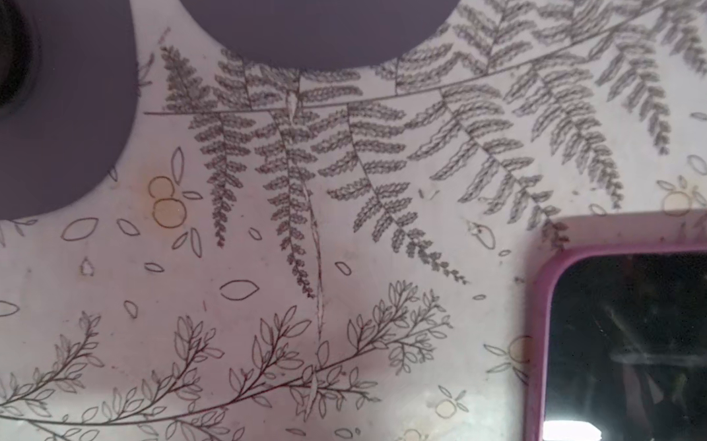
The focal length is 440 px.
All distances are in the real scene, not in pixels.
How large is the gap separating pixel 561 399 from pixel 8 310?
0.154 m

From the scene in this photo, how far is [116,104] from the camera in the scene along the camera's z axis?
11.3 centimetres

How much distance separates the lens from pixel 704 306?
12.3 centimetres

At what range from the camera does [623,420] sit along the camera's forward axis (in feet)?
0.408

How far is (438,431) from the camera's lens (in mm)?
130

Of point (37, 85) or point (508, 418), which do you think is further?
point (508, 418)

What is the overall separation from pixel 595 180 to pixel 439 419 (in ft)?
0.253

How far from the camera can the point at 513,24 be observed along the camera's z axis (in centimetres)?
12.3

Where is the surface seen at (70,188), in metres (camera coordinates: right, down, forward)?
(-0.076, -0.008, 0.114)

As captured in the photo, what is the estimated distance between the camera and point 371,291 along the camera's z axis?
12.5 centimetres

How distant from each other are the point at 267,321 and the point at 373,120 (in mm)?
59

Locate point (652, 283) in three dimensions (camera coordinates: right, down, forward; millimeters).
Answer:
(77, 16, 121)

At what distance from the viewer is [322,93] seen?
0.119 metres

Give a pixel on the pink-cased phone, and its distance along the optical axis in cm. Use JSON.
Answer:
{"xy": [665, 393], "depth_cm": 12.5}

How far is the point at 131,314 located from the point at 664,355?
0.146 meters

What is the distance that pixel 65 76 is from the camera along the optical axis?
0.365 ft
